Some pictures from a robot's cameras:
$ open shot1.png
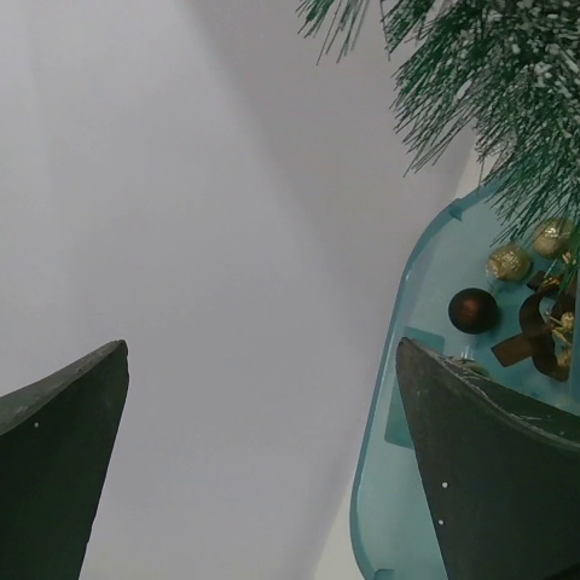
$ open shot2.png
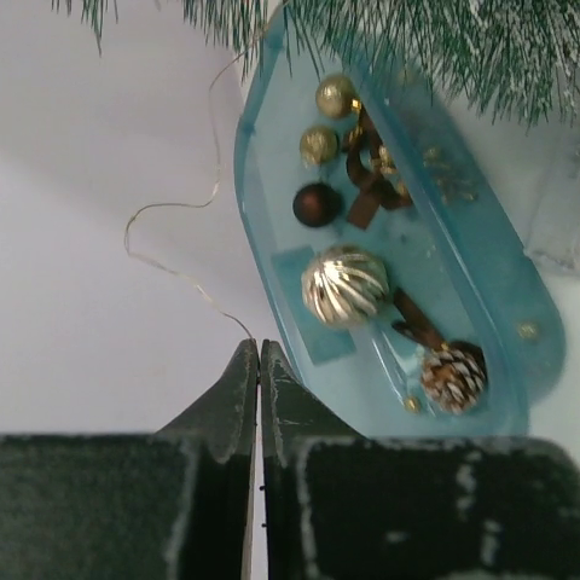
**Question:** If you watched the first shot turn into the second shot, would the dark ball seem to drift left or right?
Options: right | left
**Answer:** left

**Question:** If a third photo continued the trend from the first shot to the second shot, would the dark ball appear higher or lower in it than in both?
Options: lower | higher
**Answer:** higher

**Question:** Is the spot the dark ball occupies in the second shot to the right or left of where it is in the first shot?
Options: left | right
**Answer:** left

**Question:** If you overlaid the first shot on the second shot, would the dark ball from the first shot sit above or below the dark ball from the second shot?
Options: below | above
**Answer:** below

